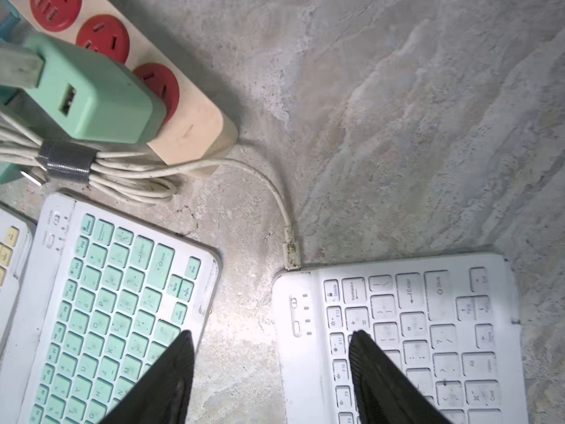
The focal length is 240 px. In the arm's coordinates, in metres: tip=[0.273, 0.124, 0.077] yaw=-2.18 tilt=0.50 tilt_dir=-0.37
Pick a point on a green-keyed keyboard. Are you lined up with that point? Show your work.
Green-keyed keyboard: at (126, 298)
Spot straight below the gripper: (282, 290)
Offset right in the picture ≈ -0.118 m
Offset up in the picture ≈ -0.011 m
Picture right, in the arm's axes = (cos(yaw), sin(yaw)) = (cos(-2.18), sin(-2.18)) = (-0.572, -0.820)
Picture up, in the arm's axes = (-sin(yaw), cos(yaw)) = (0.820, -0.572)
Move = offset right × picture right + offset up × picture up = -0.118 × (-0.572, -0.820) + (-0.011) × (0.820, -0.572) = (0.058, 0.103) m
Target = tip + move = (0.273, 0.124) + (0.058, 0.103) = (0.331, 0.227) m
Length of the move = √(0.058² + 0.103²) = 0.118 m
Lined up (within 0.02 m)? 0.118 ≥ 0.02, so no
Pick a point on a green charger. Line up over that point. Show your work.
Green charger: at (91, 94)
Spot straight below the gripper: (282, 290)
Offset right in the picture ≈ -0.074 m
Offset up in the picture ≈ 0.094 m
Picture right, in the arm's axes = (cos(yaw), sin(yaw)) = (cos(-2.18), sin(-2.18)) = (-0.572, -0.820)
Picture up, in the arm's axes = (-sin(yaw), cos(yaw)) = (0.820, -0.572)
Move = offset right × picture right + offset up × picture up = -0.074 × (-0.572, -0.820) + 0.094 × (0.820, -0.572) = (0.119, 0.007) m
Target = tip + move = (0.273, 0.124) + (0.119, 0.007) = (0.392, 0.131) m
Length of the move = √(0.119² + 0.007²) = 0.119 m
Already lined up (within 0.02 m)? 0.119 ≥ 0.02, so no
